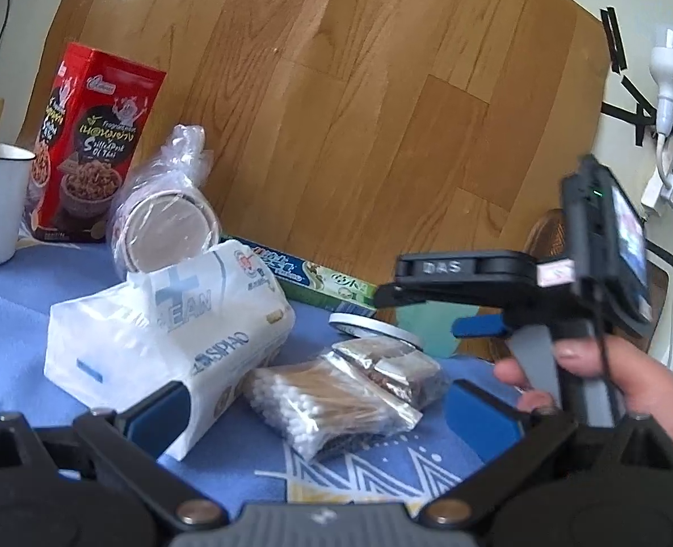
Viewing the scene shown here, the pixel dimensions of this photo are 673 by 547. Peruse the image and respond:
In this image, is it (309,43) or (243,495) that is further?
(309,43)

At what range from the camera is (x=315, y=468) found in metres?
0.201

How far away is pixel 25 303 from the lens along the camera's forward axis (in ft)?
0.730

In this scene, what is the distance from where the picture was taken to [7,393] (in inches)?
5.77

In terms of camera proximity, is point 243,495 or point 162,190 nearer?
point 243,495

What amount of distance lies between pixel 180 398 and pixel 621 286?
0.694ft

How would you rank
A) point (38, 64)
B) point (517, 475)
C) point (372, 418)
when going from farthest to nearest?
point (38, 64) > point (372, 418) > point (517, 475)

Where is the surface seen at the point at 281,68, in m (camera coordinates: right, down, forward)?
(-0.064, -0.244, 0.460)

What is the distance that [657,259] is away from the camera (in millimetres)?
587

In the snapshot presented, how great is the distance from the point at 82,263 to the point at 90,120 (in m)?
0.129

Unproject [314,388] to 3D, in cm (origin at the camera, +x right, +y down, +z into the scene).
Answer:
(-1.2, 6.5, 23.1)

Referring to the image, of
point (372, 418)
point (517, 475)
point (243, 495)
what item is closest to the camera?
point (517, 475)

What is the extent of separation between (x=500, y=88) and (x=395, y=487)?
1.596 feet

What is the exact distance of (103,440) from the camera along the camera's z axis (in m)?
0.077

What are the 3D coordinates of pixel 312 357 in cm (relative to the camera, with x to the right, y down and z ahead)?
(-1.7, 5.8, 29.0)

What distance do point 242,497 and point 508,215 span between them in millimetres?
499

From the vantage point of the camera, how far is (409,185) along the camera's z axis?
51.5cm

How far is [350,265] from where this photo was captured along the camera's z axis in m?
0.535

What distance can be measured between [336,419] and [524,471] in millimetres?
156

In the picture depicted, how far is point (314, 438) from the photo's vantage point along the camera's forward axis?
200 mm

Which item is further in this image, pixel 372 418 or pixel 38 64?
pixel 38 64

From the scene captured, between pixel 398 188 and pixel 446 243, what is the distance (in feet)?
0.324

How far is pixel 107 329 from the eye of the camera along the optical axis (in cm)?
15.7
